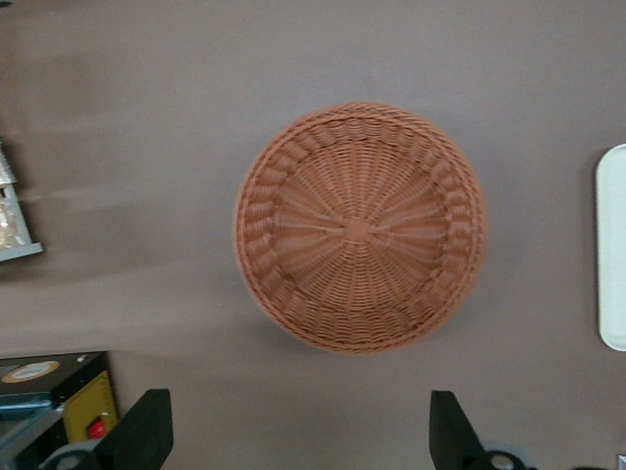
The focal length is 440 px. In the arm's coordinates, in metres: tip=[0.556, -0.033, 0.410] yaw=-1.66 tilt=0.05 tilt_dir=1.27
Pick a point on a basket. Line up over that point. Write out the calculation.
Basket: pixel (361, 228)
Where the gripper would land: (341, 248)
Gap right in the picture ≈ 0.025 m
Gap up in the picture ≈ 0.026 m
Picture right, in the arm's axes = (cos(yaw), sin(yaw)) = (cos(-1.66), sin(-1.66)) = (-0.089, -0.996)
Picture up, in the arm's axes = (-sin(yaw), cos(yaw)) = (0.996, -0.089)
Move = gap right · picture right + gap up · picture up = 0.025 · (-0.089, -0.996) + 0.026 · (0.996, -0.089) = (0.024, -0.027) m
Target = tip + move = (0.556, -0.033) + (0.024, -0.027) = (0.580, -0.060) m
Length of the move = √(0.024² + (-0.027)²) = 0.036 m
Lined up before moving (within 0.02 m)? 0.036 ≥ 0.02, so no
